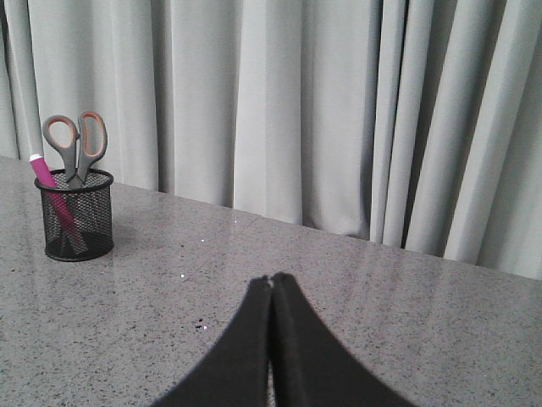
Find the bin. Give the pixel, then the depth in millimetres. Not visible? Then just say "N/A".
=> (x=80, y=216), 514 mm
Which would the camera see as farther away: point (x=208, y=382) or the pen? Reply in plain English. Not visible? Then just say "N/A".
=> From the camera's viewpoint, the farther of point (x=208, y=382) and the pen is the pen.
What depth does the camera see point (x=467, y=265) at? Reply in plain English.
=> The estimated depth of point (x=467, y=265) from the camera is 617 mm.
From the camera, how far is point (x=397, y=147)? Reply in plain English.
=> The estimated depth of point (x=397, y=147) from the camera is 620 mm.
